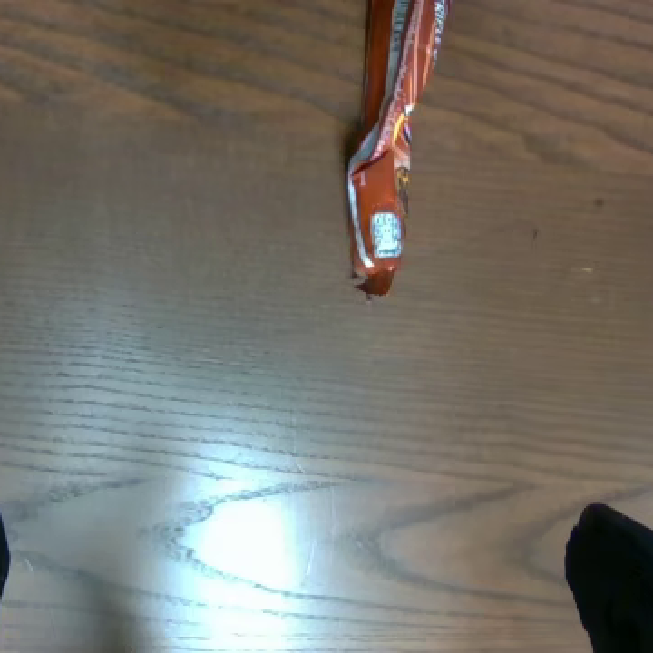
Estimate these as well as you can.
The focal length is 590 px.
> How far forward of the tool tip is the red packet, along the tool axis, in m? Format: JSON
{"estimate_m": 0.182}
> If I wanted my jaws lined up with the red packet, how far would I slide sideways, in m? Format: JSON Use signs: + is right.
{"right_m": 0.041}
